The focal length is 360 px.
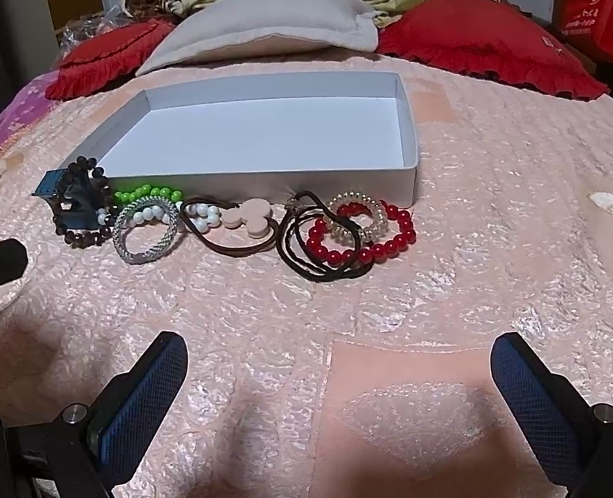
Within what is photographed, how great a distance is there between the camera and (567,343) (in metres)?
0.158

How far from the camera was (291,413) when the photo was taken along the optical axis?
158 millimetres

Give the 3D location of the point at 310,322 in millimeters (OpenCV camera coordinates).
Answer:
(2, 40, 193)

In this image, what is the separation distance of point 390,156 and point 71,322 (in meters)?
0.283

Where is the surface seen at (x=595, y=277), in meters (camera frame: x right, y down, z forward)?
(0.192, 0.022, 0.184)

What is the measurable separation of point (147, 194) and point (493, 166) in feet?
0.953

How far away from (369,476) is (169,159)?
31.7 centimetres

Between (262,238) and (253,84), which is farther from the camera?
(253,84)

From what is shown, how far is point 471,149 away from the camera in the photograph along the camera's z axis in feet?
0.983

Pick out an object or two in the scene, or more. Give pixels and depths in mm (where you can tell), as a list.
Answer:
- blue ring holder (85, 215)
- red bead bracelet (379, 252)
- shallow white box (406, 168): 229 mm
- beige flower hair tie (248, 221)
- silver mesh bangle (145, 237)

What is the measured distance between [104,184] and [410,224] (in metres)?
0.243

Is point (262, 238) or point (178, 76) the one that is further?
point (178, 76)

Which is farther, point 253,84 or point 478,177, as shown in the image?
point 253,84

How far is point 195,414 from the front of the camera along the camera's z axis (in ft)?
0.524

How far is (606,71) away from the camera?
697 mm

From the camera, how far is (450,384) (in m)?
0.157

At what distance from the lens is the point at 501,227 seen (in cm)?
22.6

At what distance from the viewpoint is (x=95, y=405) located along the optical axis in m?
0.070
